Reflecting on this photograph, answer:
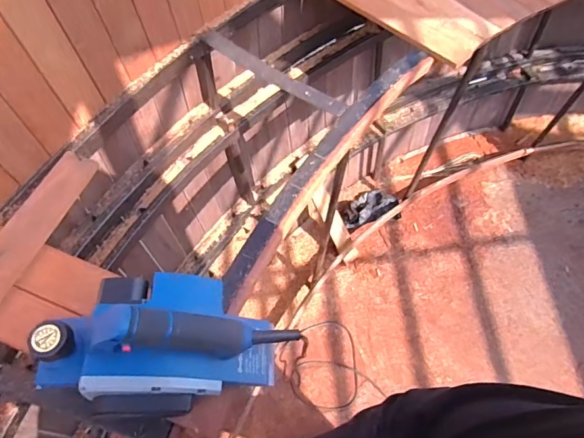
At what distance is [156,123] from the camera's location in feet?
3.129

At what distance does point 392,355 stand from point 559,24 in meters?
1.386

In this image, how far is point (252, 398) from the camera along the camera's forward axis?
128.7cm

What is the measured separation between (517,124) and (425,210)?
2.300ft

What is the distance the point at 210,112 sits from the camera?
41.09 inches

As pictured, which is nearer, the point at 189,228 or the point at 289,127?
the point at 189,228

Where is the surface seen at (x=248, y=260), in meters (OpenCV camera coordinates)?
(-0.062, 0.058, 0.636)

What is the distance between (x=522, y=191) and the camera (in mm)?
1722

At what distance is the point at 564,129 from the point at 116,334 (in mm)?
2004

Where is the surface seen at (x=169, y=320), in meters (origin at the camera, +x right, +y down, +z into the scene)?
(-0.120, 0.100, 0.442)

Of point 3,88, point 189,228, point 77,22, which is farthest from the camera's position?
point 189,228

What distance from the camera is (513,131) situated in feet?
6.169

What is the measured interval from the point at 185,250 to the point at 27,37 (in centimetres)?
67.1

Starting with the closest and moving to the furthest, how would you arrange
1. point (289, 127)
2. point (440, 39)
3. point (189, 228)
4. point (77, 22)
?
point (77, 22) → point (440, 39) → point (189, 228) → point (289, 127)

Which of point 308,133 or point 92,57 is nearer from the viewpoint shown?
point 92,57

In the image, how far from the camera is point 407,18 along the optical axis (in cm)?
89.7

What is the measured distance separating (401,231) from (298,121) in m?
0.573

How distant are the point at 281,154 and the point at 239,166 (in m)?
0.225

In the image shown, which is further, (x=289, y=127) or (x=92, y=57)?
(x=289, y=127)

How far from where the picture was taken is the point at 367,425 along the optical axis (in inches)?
15.49

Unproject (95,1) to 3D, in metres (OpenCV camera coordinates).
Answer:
(-0.299, -0.331, 0.687)

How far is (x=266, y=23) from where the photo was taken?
105.7cm

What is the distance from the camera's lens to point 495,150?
184.4cm
